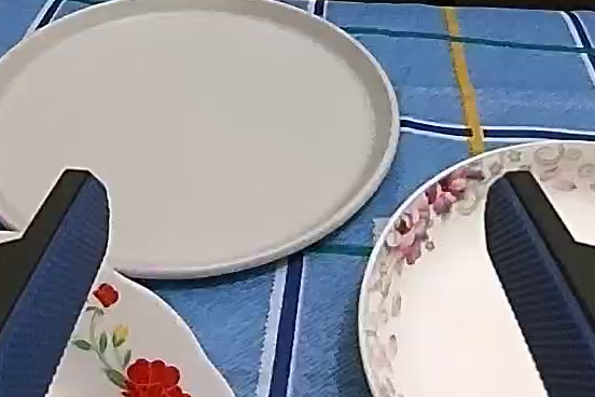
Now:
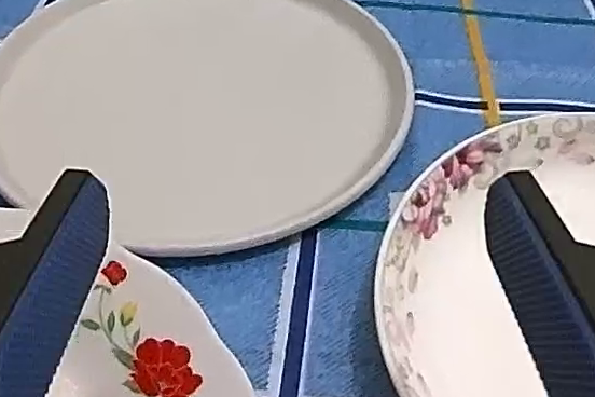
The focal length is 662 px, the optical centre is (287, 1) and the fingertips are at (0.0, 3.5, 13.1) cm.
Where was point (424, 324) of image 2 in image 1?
[406, 346]
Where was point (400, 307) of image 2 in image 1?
[383, 331]
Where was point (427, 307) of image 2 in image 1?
[409, 331]
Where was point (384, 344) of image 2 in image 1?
[367, 366]
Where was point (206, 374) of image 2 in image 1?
[195, 394]
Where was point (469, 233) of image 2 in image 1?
[452, 257]
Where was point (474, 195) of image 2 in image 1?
[457, 221]
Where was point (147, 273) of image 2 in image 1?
[137, 295]
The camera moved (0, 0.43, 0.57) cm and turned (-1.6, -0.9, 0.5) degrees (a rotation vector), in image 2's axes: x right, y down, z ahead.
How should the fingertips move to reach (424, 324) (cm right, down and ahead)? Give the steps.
Match in image 1: (406, 346)
Lens distortion: too large to triangulate
Depth ≈ 17.0 cm
Right of the camera ≈ 3.9 cm
Down from the camera ≈ 9.2 cm
From the fingertips = (right, down, depth) − fingertips = (3.9, 9.2, 17.0) − (0.0, 3.5, 13.1) = (3.9, 5.7, 3.9) cm
Between the fingers? no
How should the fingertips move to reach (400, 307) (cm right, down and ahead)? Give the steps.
Match in image 1: (383, 331)
Lens distortion: too large to triangulate
Depth ≈ 16.8 cm
Right of the camera ≈ 3.1 cm
Down from the camera ≈ 8.5 cm
From the fingertips = (right, down, depth) − fingertips = (3.1, 8.5, 16.8) − (0.0, 3.5, 13.1) = (3.1, 5.0, 3.7) cm
Between the fingers? no
